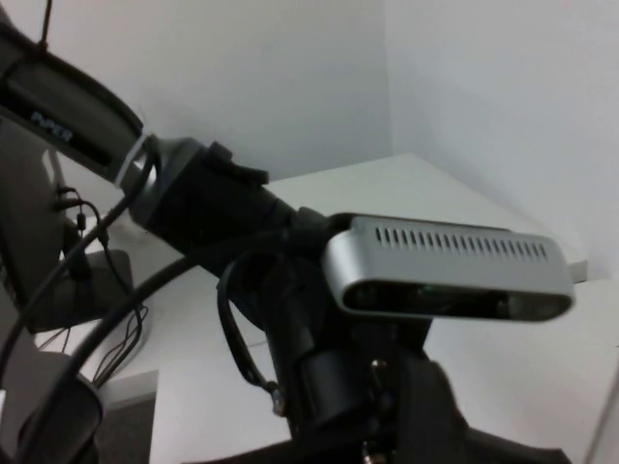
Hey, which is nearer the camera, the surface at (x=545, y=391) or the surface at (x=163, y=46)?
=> Looks like the surface at (x=545, y=391).
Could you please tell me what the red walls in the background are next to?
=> The walls are actually a pale white or grey, not red, and they are next to white tabletops.
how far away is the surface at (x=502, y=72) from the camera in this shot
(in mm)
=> Its depth is about 794 mm.
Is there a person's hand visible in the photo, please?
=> No, there isn't.
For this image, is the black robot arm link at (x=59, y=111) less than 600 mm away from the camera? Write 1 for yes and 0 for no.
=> 1
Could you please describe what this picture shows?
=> A black robot arm with a silver camera-like bar mounted on it and dark cables hanging around it is seen in front of white tables and a pale wall.
